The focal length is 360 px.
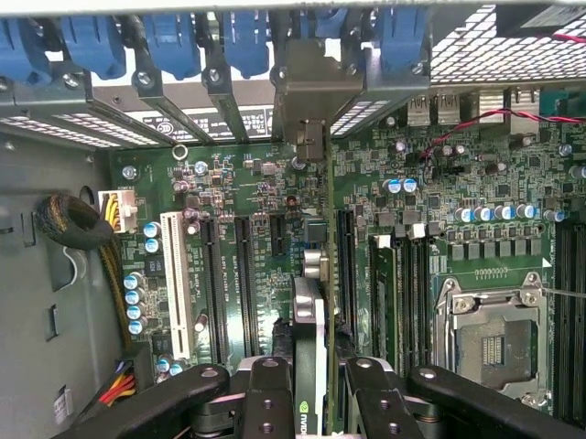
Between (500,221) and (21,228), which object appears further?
(500,221)

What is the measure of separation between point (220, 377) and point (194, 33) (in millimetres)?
94

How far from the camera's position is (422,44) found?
109 millimetres

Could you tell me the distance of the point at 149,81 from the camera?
0.347ft

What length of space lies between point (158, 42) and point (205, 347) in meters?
0.182

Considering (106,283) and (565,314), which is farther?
(565,314)

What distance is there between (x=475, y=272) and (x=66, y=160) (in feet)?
0.807

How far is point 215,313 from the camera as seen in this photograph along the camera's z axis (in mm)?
223

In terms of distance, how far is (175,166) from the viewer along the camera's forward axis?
216mm

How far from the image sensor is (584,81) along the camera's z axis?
0.631ft

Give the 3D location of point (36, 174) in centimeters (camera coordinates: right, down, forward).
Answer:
(-11.2, -2.2, 15.5)

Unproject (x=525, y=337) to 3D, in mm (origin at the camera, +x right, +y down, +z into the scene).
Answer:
(155, 75, 237)

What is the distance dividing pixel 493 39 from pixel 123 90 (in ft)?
0.423

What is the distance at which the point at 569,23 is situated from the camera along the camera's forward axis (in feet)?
0.293

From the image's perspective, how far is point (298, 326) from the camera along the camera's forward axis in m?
0.137

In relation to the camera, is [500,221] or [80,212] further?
[500,221]

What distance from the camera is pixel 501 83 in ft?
0.611
